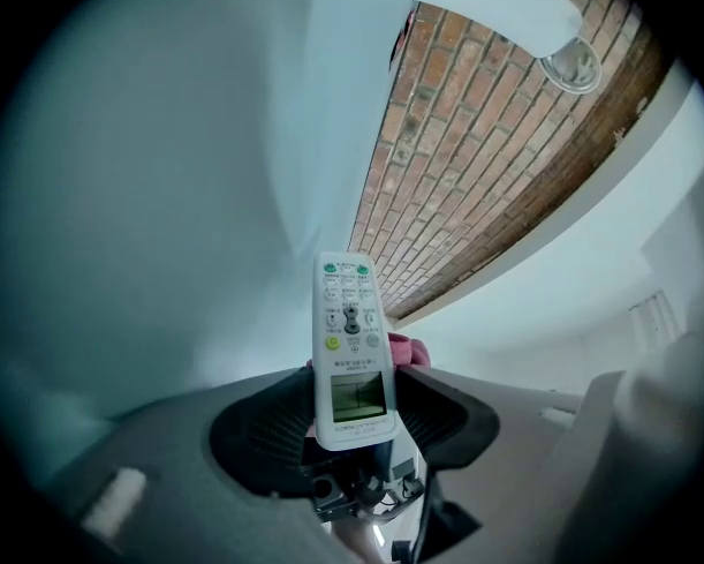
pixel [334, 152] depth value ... 15.9 centimeters
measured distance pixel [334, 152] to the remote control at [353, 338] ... 18.2 centimeters
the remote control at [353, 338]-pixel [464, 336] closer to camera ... The remote control at [353, 338]
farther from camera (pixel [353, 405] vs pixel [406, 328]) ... Pixel [406, 328]
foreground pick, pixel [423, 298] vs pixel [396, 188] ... Pixel [396, 188]
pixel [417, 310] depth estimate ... 132.0 centimeters
